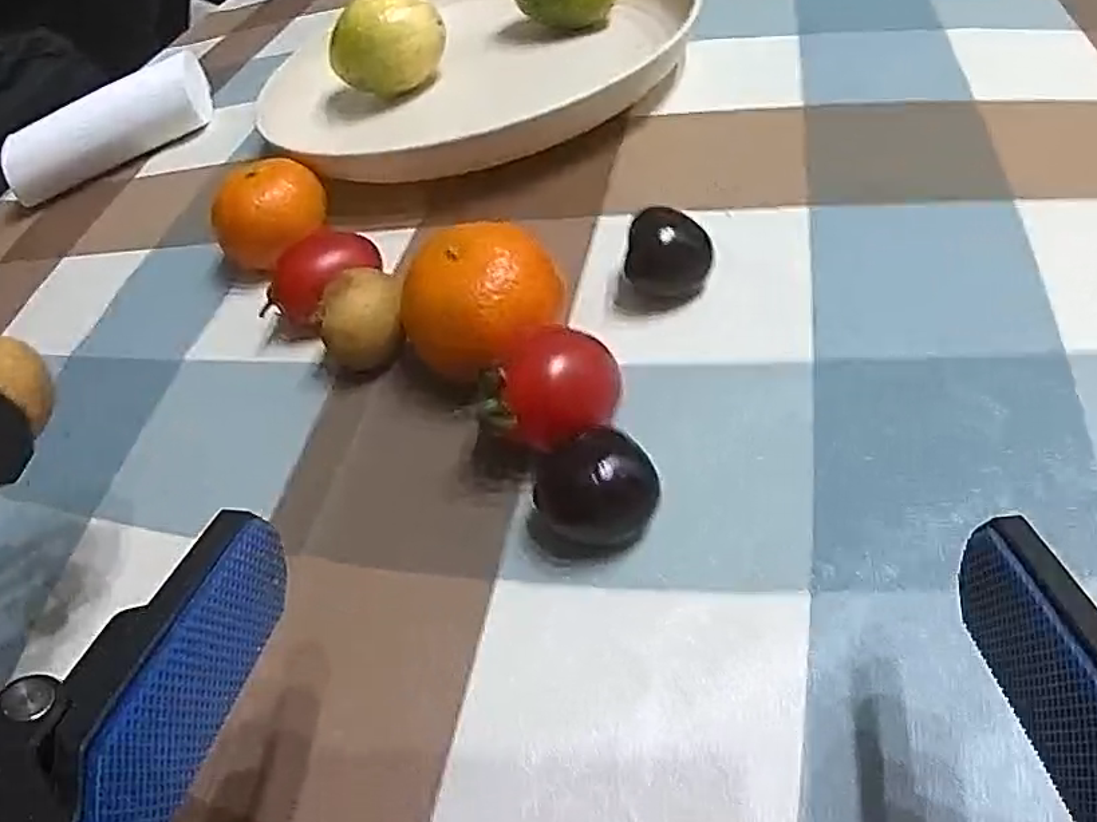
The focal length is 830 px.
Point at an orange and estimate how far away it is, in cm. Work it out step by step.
Location: (484, 287)
Edge pixels: (407, 337), (543, 246)
Span in pixels = sqrt((543 - 407)^2 + (337 - 246)^2) = 164 px
Physical span: about 4.0 cm
Distance = focal length * physical span / span in pixels = 830 * 4.0 / 164 = 20.2 cm
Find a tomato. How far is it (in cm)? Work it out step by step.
Location: (557, 384)
Edge pixels: (524, 444), (585, 334)
Span in pixels = sqrt((585 - 524)^2 + (444 - 334)^2) = 126 px
Physical span: about 2.7 cm
Distance = focal length * physical span / span in pixels = 830 * 2.7 / 126 = 17.8 cm
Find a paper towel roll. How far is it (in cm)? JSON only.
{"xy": [164, 99], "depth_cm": 37.0}
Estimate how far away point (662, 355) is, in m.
0.210
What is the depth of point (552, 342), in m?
0.180
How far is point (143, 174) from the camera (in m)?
0.373
